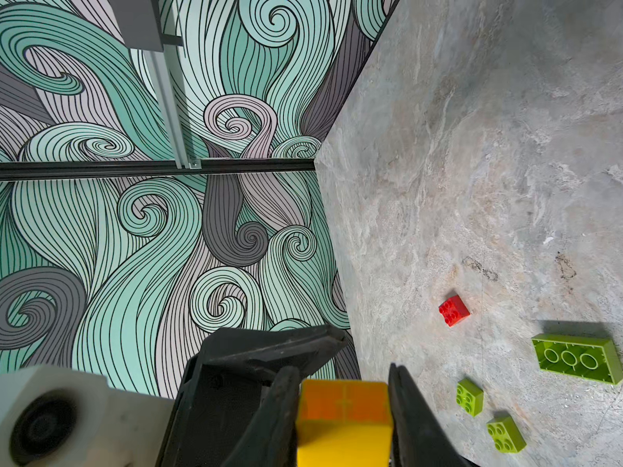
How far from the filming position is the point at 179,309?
722 millimetres

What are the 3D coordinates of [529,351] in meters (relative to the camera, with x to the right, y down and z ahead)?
(0.263, 0.132, 0.290)

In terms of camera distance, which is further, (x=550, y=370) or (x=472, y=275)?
(x=472, y=275)

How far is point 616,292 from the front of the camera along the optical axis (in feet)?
0.694

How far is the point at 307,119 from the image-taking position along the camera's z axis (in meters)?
0.731

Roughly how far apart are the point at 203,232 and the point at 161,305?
0.203 m

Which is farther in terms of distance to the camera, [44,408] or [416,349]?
[416,349]

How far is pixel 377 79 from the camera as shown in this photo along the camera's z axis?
1.597ft

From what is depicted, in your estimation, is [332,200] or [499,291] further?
[332,200]

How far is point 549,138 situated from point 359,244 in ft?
1.379

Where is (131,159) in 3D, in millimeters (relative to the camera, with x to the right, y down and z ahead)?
(-473, -185, 754)

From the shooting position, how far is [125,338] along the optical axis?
678 mm

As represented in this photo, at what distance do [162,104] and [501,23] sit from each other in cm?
59.6

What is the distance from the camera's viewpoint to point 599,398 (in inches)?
9.19

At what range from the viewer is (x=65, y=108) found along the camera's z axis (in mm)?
585

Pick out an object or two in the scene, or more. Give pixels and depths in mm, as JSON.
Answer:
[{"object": "red brick", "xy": [454, 309], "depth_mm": 368}, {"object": "yellow brick", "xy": [343, 437], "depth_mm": 82}]

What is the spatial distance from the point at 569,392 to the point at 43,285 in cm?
97.3

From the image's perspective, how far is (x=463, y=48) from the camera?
0.320 metres
